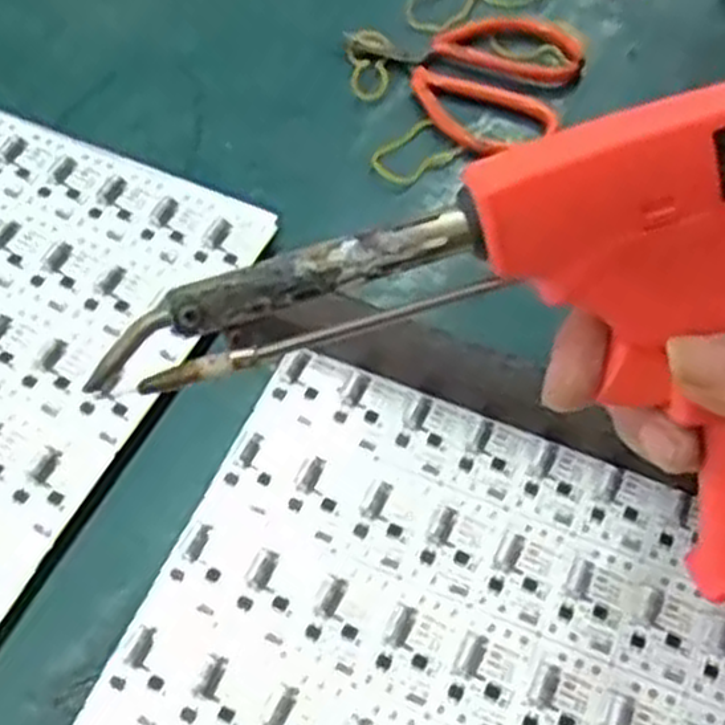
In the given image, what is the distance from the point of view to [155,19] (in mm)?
534

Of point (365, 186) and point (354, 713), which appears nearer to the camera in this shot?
point (354, 713)

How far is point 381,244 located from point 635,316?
0.224 ft

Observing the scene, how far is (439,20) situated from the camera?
52.5 centimetres

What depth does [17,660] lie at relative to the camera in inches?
13.61

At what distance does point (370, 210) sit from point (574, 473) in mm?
149

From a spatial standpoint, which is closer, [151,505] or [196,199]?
[151,505]

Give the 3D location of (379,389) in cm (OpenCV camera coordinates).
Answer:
(0.7, 1.0, 40.3)

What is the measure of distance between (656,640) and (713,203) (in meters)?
0.165

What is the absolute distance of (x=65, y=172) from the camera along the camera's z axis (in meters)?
0.454

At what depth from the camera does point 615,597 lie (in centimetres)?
35.9

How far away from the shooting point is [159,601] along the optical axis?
35.9cm

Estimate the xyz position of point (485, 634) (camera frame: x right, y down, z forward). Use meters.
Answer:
(0.042, 0.092, 0.352)

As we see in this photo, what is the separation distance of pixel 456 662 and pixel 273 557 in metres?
0.072

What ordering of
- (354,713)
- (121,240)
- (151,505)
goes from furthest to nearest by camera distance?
(121,240) > (151,505) > (354,713)

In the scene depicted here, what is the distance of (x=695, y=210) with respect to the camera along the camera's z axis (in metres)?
0.256

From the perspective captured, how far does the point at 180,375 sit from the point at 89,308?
0.501ft

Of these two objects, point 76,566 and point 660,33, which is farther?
point 660,33

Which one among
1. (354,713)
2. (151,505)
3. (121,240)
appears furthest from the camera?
(121,240)

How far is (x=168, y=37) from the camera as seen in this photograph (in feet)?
1.730

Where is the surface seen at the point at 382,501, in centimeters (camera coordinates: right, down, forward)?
(0.7, 5.0, 37.7)

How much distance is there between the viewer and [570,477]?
383mm

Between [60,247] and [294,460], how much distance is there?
13.5cm
